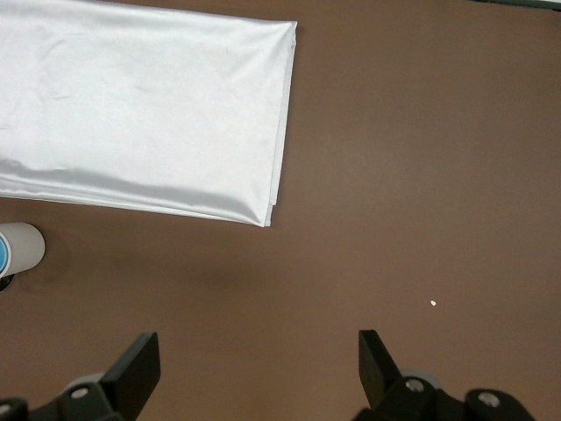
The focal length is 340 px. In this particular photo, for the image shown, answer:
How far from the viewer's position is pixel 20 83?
1.949ft

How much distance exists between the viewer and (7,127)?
596mm

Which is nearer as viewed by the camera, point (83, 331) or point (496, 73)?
point (496, 73)

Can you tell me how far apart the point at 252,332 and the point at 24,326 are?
0.417 metres

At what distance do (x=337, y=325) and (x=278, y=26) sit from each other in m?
0.529

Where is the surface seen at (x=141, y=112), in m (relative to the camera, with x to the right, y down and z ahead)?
(-0.248, -0.174, 0.593)

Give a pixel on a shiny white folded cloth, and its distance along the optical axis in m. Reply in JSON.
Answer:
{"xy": [141, 113], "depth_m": 0.593}

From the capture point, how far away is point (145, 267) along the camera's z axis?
605mm

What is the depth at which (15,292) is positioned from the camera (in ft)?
2.010

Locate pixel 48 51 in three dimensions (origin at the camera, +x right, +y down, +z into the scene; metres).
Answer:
(-0.412, -0.283, 0.591)

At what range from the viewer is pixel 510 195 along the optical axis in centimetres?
58.4

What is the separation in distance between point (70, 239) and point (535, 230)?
822 millimetres

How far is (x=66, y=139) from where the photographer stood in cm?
59.6

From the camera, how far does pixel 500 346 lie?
0.596 metres

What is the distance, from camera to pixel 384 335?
0.600 meters

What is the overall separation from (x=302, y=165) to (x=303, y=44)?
8.17 inches
